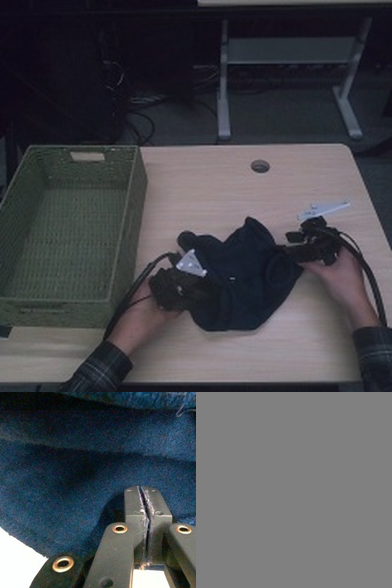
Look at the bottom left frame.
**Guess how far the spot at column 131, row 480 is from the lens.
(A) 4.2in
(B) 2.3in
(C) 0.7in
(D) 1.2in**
A

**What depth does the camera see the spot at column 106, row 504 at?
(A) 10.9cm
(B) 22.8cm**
A

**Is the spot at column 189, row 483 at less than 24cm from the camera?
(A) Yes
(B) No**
A

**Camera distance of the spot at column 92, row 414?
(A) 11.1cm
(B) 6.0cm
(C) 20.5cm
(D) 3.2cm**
A

